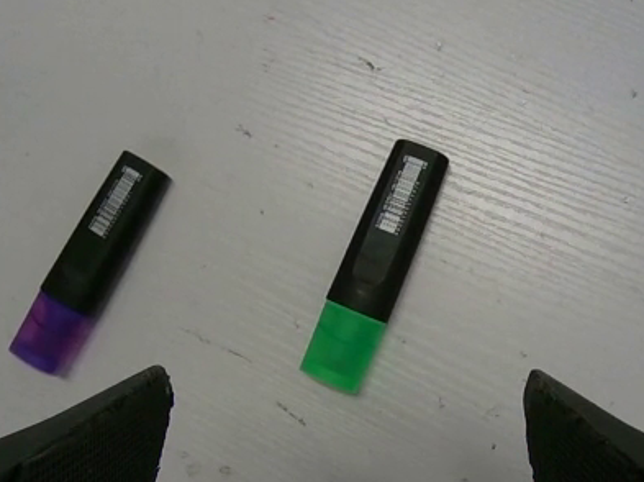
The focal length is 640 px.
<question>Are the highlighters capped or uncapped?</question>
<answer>Both are capped</answer>
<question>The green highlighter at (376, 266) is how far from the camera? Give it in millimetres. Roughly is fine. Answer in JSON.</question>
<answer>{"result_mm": 260}</answer>
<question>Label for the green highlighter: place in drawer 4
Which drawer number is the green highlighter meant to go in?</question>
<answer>The green highlighter should go in drawer 4.</answer>
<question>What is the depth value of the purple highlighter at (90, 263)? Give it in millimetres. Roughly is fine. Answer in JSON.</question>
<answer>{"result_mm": 280}</answer>
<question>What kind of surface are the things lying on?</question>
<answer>They are lying on a pale, whitish surface with some small marks and scuffs.</answer>
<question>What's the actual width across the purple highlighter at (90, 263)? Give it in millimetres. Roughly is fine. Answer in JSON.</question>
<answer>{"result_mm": 26}</answer>
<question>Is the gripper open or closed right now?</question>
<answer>It is open</answer>
